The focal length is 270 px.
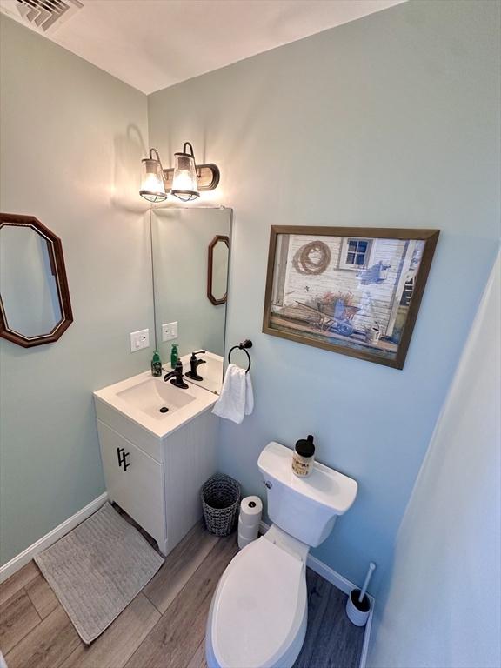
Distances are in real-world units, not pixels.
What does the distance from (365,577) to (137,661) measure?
1.12 metres

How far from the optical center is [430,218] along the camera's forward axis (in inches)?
36.0

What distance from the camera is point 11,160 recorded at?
1066 mm

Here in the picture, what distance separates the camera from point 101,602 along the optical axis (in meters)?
1.34

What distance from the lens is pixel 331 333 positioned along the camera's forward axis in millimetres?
1170

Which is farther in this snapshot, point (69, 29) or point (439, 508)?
point (69, 29)

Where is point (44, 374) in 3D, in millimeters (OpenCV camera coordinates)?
(-1038, 204, 1340)

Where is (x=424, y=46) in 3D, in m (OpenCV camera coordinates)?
(0.55, -0.90, 0.84)

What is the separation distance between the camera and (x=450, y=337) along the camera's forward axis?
945 millimetres

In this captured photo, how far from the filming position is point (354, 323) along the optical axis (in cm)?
111

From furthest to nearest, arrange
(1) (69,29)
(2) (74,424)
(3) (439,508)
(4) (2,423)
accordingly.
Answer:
(2) (74,424) → (4) (2,423) → (1) (69,29) → (3) (439,508)

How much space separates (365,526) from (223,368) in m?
1.07

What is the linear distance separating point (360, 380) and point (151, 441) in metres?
1.04

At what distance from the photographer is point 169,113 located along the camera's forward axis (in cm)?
141

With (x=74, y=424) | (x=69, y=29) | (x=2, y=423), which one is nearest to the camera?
(x=69, y=29)

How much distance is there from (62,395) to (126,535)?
97 centimetres

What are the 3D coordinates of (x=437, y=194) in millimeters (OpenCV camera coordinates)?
(630, -469, 893)

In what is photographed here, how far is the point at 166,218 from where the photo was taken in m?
1.59

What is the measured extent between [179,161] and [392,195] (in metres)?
0.97

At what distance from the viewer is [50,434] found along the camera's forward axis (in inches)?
56.4

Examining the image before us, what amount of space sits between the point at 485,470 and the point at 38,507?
2.02 metres

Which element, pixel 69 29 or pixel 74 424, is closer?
pixel 69 29

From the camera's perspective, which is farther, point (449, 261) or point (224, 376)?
point (224, 376)
